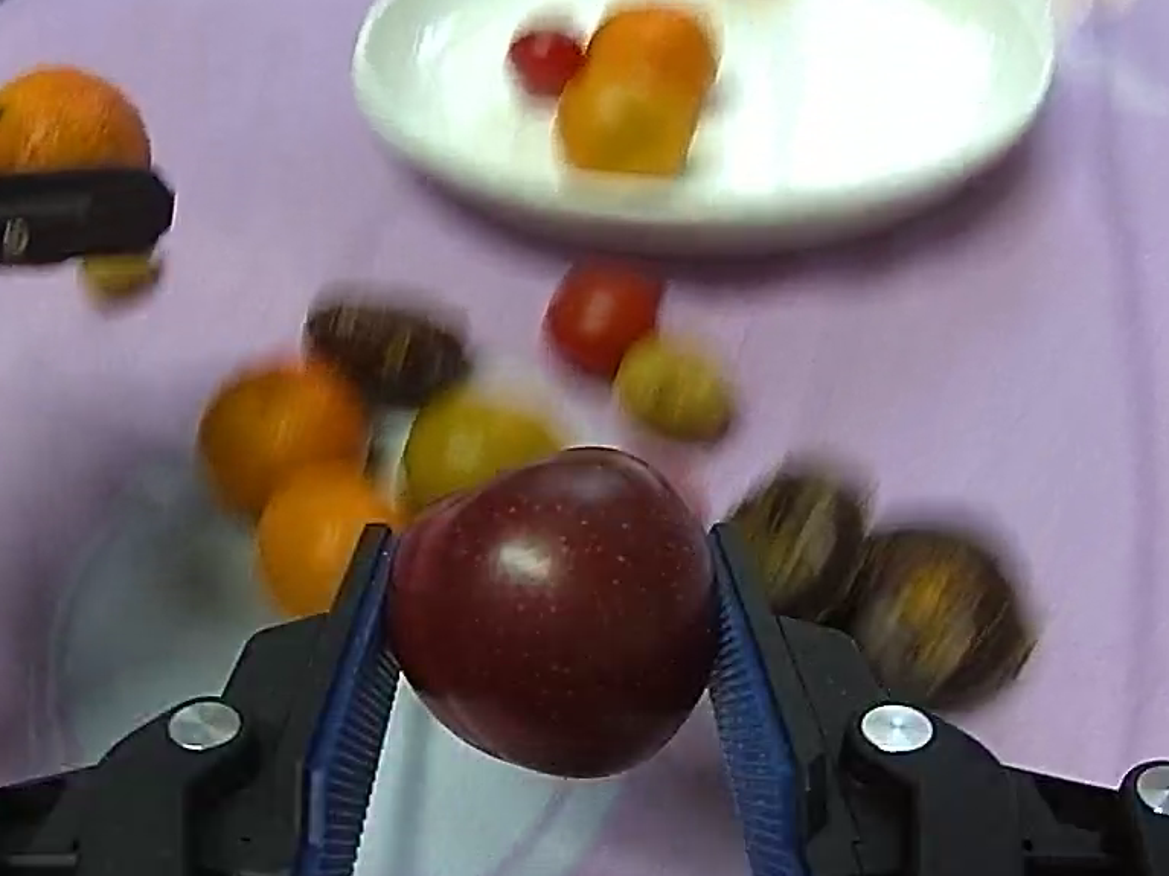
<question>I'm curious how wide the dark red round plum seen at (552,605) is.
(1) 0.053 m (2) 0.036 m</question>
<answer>(2)</answer>
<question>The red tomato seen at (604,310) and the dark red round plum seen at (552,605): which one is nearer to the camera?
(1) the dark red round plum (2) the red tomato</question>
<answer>(1)</answer>
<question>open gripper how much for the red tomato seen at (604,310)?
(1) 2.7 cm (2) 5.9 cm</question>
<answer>(1)</answer>
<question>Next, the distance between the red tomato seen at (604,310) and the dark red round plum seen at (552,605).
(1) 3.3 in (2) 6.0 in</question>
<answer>(2)</answer>
